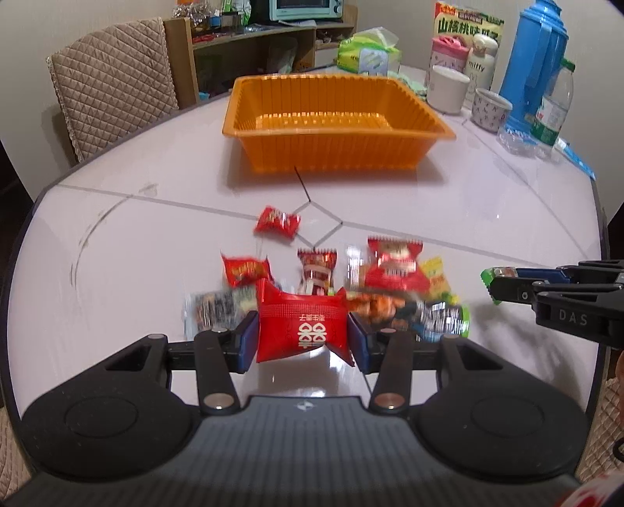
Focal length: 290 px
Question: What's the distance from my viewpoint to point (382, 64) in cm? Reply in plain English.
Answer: Roughly 49.1 cm from the viewpoint.

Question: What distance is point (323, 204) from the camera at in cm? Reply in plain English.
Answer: Close to 31.3 cm.

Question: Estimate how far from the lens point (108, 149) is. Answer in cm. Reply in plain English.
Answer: Close to 40.0 cm.

